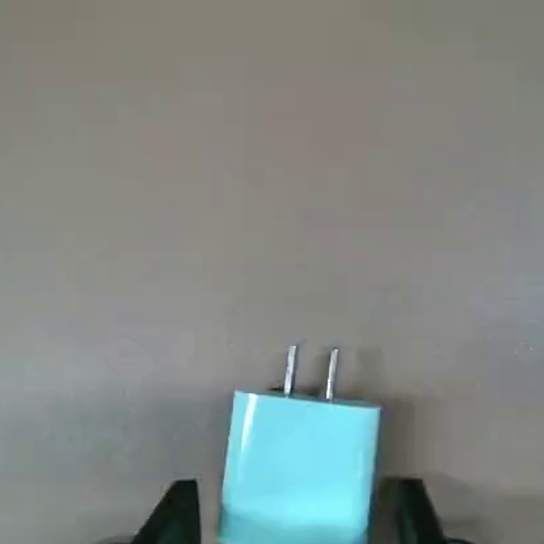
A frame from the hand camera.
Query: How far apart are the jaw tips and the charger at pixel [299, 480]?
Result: 2.1 centimeters.
